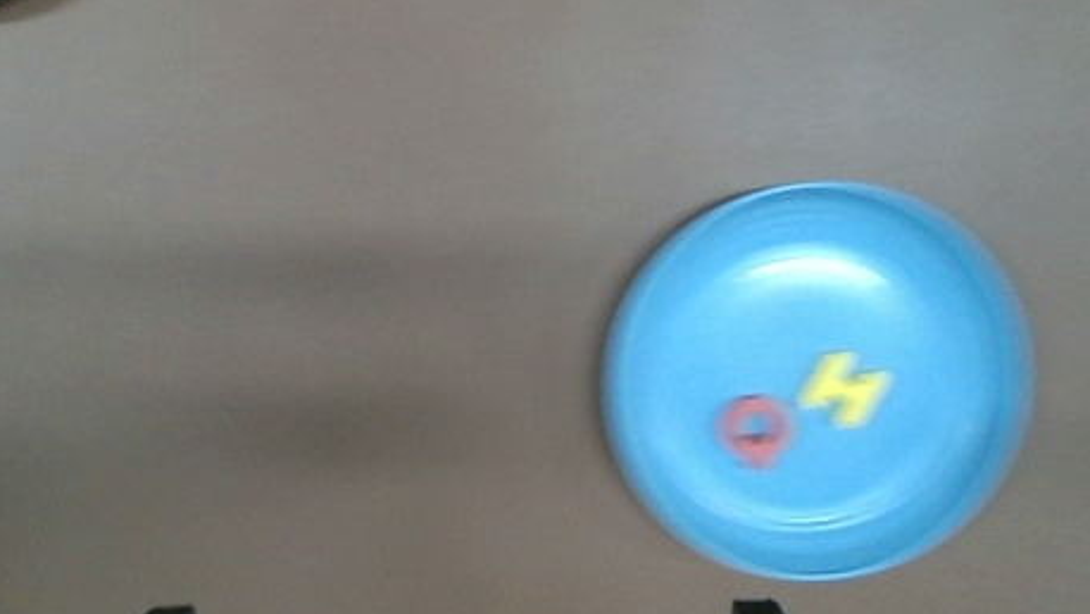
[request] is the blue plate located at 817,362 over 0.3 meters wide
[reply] No.
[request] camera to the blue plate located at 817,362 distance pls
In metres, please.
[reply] 0.460
